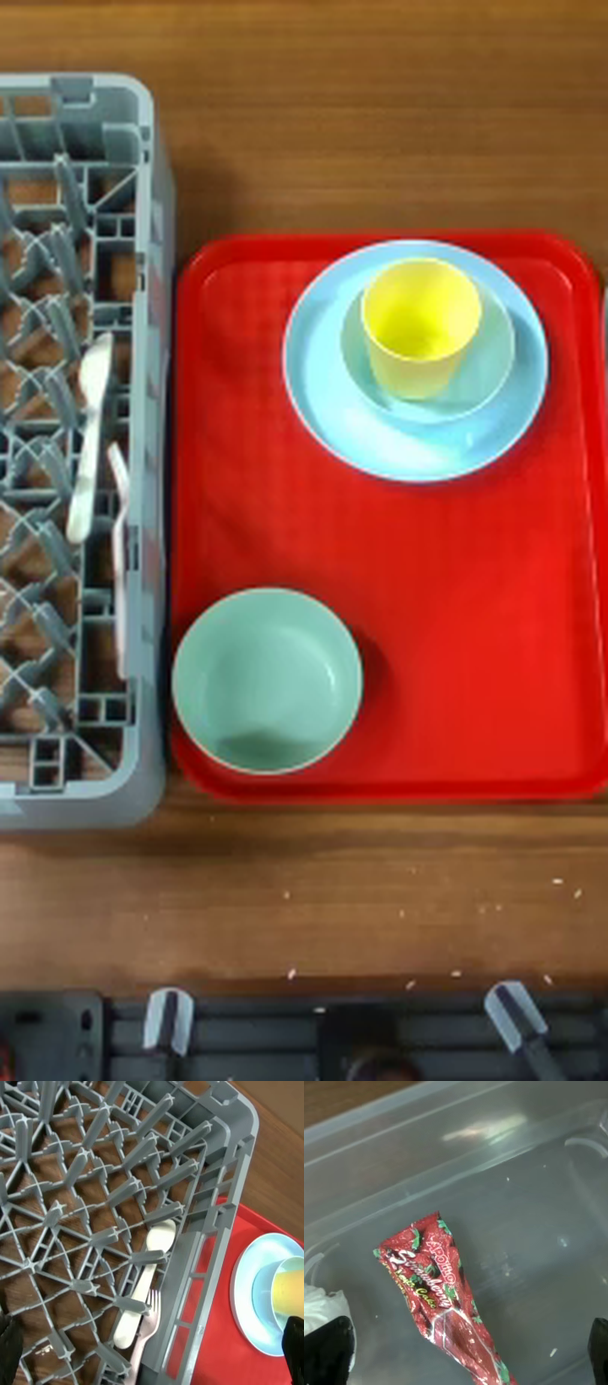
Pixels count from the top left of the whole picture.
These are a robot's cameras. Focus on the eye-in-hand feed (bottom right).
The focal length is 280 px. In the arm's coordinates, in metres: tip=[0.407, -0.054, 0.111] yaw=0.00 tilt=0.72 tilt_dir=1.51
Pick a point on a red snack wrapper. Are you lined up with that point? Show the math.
Red snack wrapper: pixel (443, 1302)
Where the gripper would land, going straight down: (463, 1320)
Gap right in the picture ~ -0.015 m
Gap up in the picture ~ 0.012 m
Picture right, in the arm's axes = (cos(yaw), sin(yaw)) = (cos(0.00), sin(0.00)) = (1.000, 0.000)
Picture up, in the arm's axes = (-sin(yaw), cos(yaw)) = (0.000, 1.000)
Move = gap right * picture right + gap up * picture up = -0.015 * (1.000, 0.000) + 0.012 * (0.000, 1.000) = (-0.015, 0.012) m
Goal = tip + move = (0.407, -0.054) + (-0.015, 0.012) = (0.392, -0.042) m
Distance to move = sqrt((-0.015)**2 + 0.012**2) = 0.019 m
Lined up (within 0.02 m)? 0.019 < 0.02, so yes
